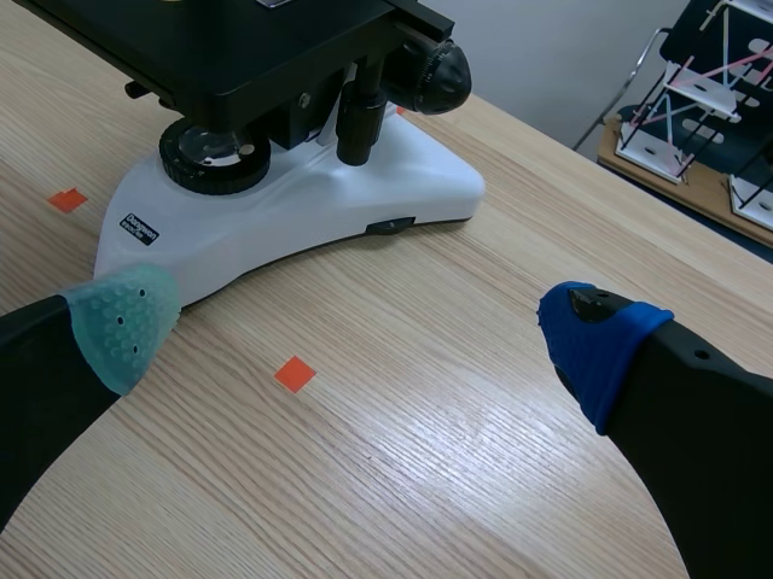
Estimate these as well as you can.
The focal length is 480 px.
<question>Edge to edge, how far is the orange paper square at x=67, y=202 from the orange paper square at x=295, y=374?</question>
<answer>0.195 meters</answer>
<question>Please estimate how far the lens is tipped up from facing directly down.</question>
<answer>36 degrees</answer>
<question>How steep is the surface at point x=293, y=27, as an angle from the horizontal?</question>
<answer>3 degrees</answer>
